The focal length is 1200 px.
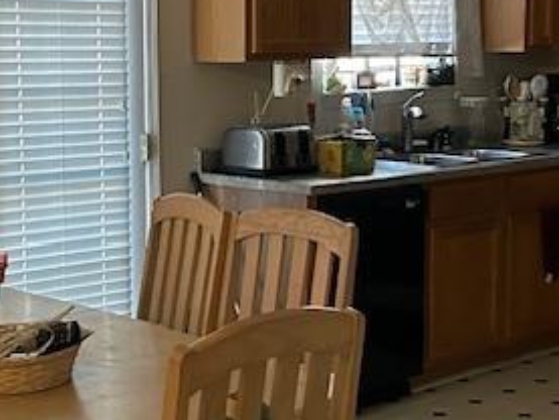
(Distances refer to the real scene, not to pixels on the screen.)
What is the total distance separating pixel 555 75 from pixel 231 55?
2218 millimetres

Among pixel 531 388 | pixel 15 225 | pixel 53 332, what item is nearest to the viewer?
pixel 53 332

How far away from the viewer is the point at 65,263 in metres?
4.44

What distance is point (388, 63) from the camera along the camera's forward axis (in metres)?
5.69

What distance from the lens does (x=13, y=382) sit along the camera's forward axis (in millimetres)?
2335

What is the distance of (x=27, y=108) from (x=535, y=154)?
2372 millimetres

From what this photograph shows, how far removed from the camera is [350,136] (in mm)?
4944

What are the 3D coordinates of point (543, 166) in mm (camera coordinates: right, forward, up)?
(1155, 5399, 193)

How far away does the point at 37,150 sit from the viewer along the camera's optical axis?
14.1 feet

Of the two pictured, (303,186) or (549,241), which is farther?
(549,241)

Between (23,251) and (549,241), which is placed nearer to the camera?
(23,251)

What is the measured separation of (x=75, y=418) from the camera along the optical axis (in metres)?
2.21

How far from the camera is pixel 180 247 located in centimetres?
322

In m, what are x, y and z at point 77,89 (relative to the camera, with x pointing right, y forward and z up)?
(-0.75, 4.40, 0.44)

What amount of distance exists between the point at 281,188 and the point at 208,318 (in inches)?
59.4

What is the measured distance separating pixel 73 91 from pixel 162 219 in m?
1.29

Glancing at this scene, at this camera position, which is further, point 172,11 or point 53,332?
point 172,11

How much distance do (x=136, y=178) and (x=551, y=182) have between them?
6.38 feet

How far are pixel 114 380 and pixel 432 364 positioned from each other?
2.76 meters

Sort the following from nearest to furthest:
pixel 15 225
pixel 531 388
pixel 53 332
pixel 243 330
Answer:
pixel 243 330 → pixel 53 332 → pixel 15 225 → pixel 531 388

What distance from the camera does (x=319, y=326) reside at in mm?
1840

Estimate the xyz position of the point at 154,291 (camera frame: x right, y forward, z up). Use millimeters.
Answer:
(-342, 3281, -223)

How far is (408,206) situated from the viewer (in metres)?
4.78
